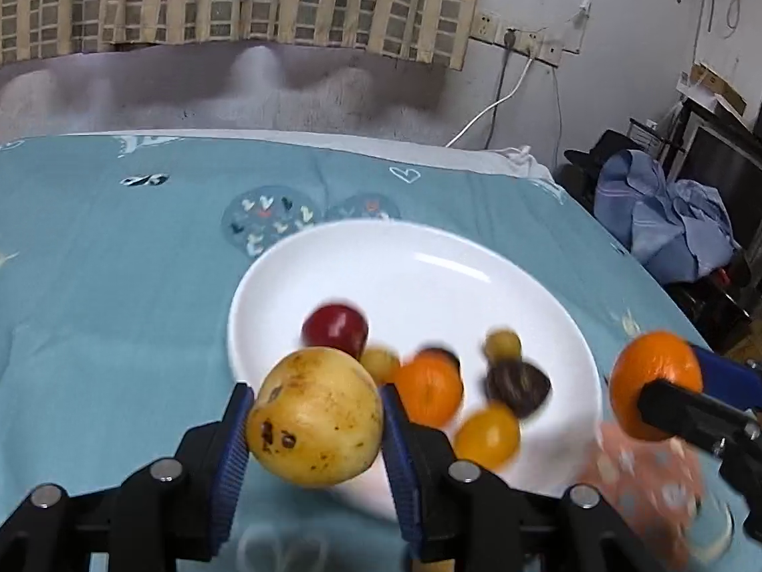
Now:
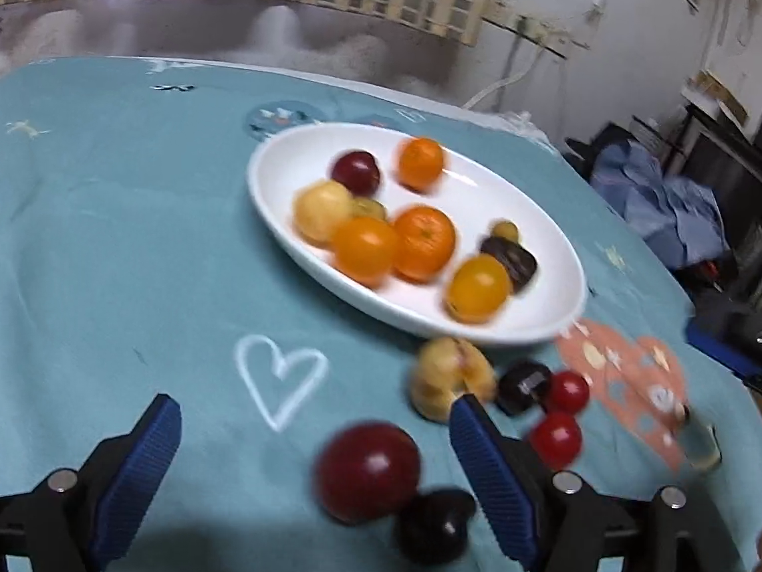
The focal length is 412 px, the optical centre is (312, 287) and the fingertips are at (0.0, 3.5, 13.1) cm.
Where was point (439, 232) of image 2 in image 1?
[442, 388]
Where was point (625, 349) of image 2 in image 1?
[639, 448]
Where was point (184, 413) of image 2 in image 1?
out of view
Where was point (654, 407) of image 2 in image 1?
[665, 506]
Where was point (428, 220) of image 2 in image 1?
[431, 377]
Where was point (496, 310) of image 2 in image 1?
[503, 464]
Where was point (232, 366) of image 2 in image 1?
[234, 567]
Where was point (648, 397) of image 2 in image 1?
[660, 496]
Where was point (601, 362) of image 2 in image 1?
[614, 473]
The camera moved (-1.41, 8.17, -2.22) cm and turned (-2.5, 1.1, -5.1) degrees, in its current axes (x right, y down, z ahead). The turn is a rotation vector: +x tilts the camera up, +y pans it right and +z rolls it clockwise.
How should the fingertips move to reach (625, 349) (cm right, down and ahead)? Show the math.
Same point in image 1: (639, 448)
Lens distortion: too large to triangulate
Estimated depth ≈ 24.4 cm
Right of the camera ≈ 23.8 cm
Down from the camera ≈ 4.7 cm
From the fingertips = (right, down, depth) - fingertips = (23.8, 4.7, 24.4) - (0.0, 3.5, 13.1) = (23.8, 1.2, 11.3) cm
Is that point where the fingertips would close? no
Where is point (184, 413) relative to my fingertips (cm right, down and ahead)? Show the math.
Same point in image 1: out of view, so can't triangulate
Estimated depth ≈ 16.0 cm
Right of the camera ≈ -5.4 cm
Down from the camera ≈ 5.2 cm
From the fingertips = (right, down, depth) - fingertips = (-5.4, 5.2, 16.0) - (0.0, 3.5, 13.1) = (-5.4, 1.7, 2.9) cm
Is that point where the fingertips would close? no
